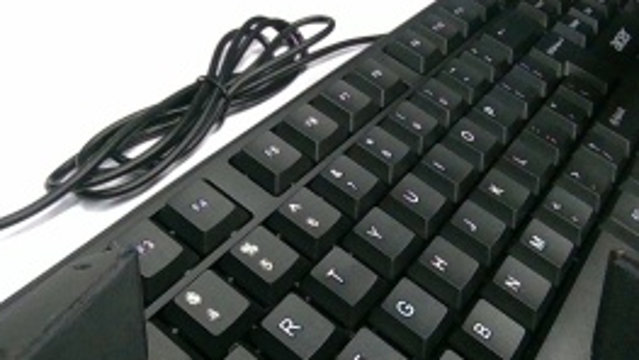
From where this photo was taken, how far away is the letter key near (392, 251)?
Depth: 6 in.

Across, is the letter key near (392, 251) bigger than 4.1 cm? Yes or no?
No.

